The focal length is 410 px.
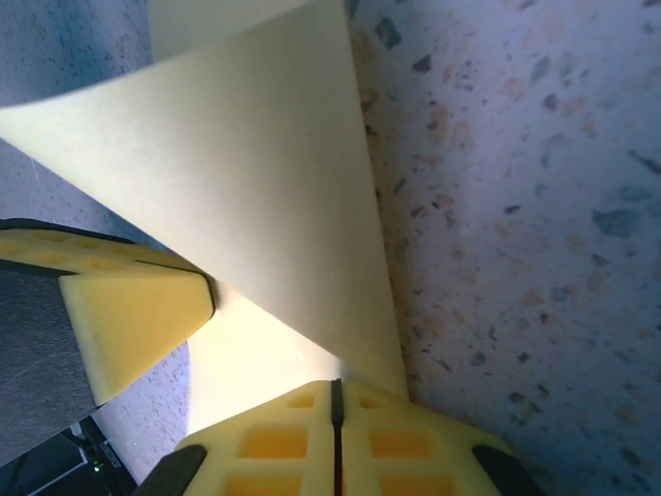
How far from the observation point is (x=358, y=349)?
79 mm

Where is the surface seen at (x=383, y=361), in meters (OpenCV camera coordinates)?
(0.010, 0.021, 0.078)

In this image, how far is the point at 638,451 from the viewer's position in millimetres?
54

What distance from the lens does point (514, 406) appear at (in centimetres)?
6.5

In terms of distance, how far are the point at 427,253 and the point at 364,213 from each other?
0.013 metres

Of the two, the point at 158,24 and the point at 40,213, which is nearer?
the point at 158,24

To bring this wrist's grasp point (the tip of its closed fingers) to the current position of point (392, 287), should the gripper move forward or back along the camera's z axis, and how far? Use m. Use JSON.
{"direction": "back", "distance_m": 0.018}

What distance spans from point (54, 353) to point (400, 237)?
87 mm

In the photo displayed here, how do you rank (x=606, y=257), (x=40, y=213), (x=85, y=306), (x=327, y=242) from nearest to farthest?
(x=606, y=257), (x=327, y=242), (x=85, y=306), (x=40, y=213)

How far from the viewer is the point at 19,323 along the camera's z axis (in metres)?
0.093

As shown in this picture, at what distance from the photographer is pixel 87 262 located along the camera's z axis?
0.108 metres

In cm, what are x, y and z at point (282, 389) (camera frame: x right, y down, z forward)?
(-1.4, 4.0, 11.7)

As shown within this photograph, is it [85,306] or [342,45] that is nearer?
[342,45]

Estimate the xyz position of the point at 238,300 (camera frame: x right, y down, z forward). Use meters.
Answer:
(-0.028, 0.014, 0.119)

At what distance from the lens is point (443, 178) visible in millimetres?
61

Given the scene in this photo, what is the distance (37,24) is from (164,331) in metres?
0.149

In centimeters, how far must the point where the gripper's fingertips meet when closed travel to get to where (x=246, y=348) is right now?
4.3

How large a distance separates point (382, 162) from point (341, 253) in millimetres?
17

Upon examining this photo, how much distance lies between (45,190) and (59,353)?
208 millimetres

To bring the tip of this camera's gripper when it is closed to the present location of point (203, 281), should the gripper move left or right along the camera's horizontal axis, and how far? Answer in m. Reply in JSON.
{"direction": "left", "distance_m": 0.040}

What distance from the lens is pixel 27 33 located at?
7.08 inches

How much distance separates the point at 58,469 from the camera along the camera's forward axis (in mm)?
402

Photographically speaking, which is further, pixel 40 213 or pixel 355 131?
pixel 40 213

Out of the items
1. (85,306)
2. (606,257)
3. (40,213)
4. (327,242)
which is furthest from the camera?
(40,213)

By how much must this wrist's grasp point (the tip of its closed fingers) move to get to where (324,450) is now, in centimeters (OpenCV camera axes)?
(-0.2, -0.4, -3.2)

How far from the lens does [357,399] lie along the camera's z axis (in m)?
0.079
